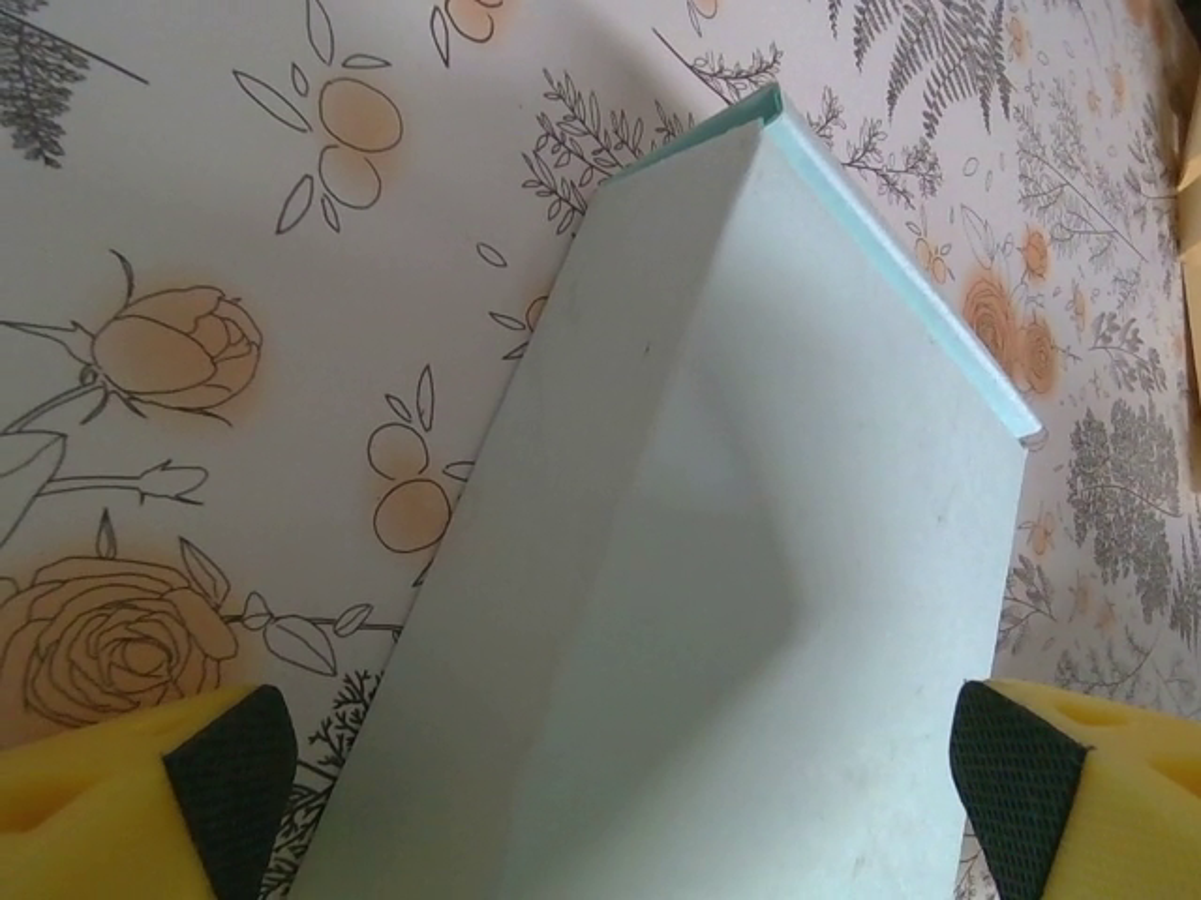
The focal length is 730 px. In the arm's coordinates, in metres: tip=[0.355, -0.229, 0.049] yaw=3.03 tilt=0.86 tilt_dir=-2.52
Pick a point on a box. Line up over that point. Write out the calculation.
Box: at (751, 563)
Spot straight below the gripper: (620, 718)
Error right in the picture ≈ 0.016 m
Error up in the picture ≈ 0.019 m
Picture right, in the arm's axes = (cos(yaw), sin(yaw)) = (cos(3.03), sin(3.03)) = (-0.994, 0.111)
Picture up, in the arm's axes = (-sin(yaw), cos(yaw)) = (-0.111, -0.994)
Move = error right * picture right + error up * picture up = 0.016 * (-0.994, 0.111) + 0.019 * (-0.111, -0.994) = (-0.018, -0.017) m
Goal = tip + move = (0.355, -0.229) + (-0.018, -0.017) = (0.337, -0.246) m
Length of the move = sqrt((-0.018)^2 + (-0.017)^2) = 0.025 m
Lined up before moving (within 0.02 m)? 0.025 >= 0.02, so no
